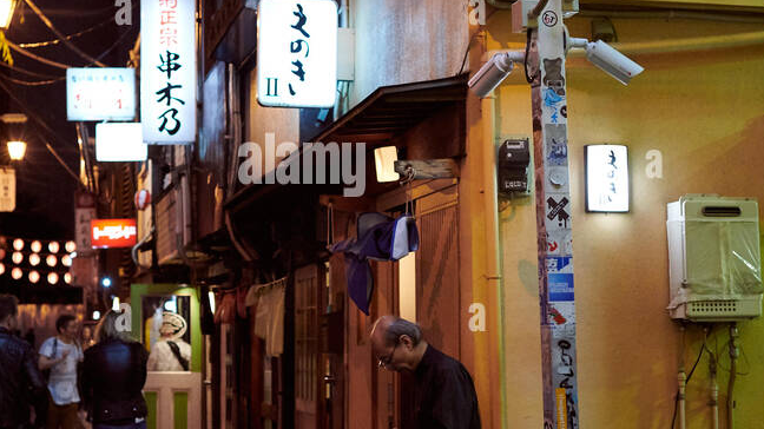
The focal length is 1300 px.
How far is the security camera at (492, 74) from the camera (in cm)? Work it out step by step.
Edge pixels: (519, 50), (475, 96)
Physical span ≈ 37.8 cm
Span in pixels = √((519 - 475)² + (96 - 50)²) = 64 px
Distance = focal length × physical span / span in pixels = 1300 × 37.8 / 64 = 767.8 cm
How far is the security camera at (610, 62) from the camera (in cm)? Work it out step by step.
Edge pixels: (587, 43), (638, 76)
Physical span ≈ 35.4 cm
Span in pixels = √((638 - 587)² + (76 - 43)²) = 61 px
Distance = focal length × physical span / span in pixels = 1300 × 35.4 / 61 = 754.4 cm
